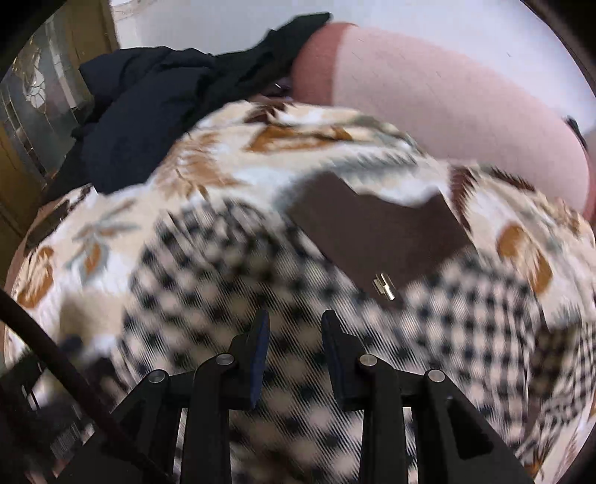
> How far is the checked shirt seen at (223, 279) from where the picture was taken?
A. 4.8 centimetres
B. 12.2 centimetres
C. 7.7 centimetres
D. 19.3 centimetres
D
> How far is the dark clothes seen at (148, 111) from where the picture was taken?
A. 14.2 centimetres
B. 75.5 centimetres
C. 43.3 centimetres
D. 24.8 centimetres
D
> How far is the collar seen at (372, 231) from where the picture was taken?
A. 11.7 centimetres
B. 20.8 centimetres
B
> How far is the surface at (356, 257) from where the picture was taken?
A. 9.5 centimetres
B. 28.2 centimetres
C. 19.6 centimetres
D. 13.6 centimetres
C
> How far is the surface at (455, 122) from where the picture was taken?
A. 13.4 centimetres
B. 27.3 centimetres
B
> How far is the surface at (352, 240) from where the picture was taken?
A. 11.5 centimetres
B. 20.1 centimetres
B
